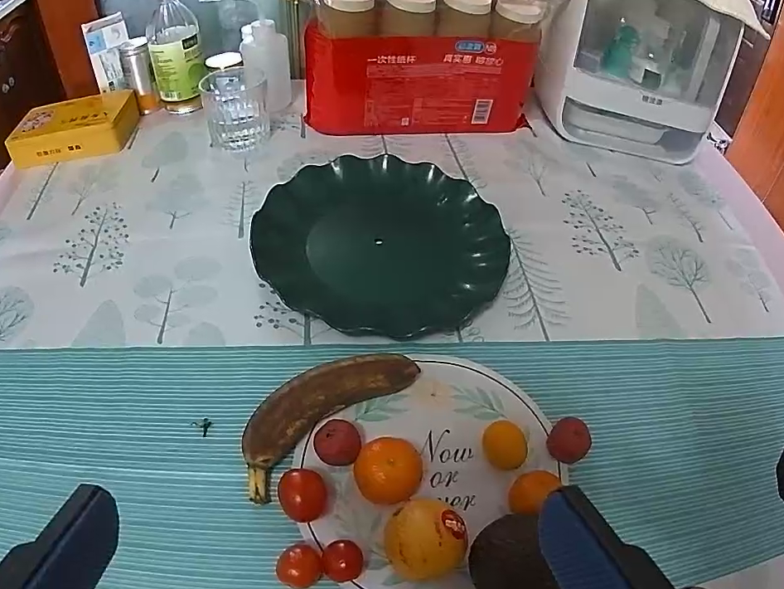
**Suppose the picture is rotated 270 degrees counterclockwise. Is the avocado then in the bottom or top half?
[A] top [B] bottom**
[B] bottom

**If a plate must go to the left of both the avocado and the tangerine near [387, 469] in the image, which one must it go beside, the tangerine near [387, 469] or the avocado?
[A] the tangerine [B] the avocado**
[A] the tangerine

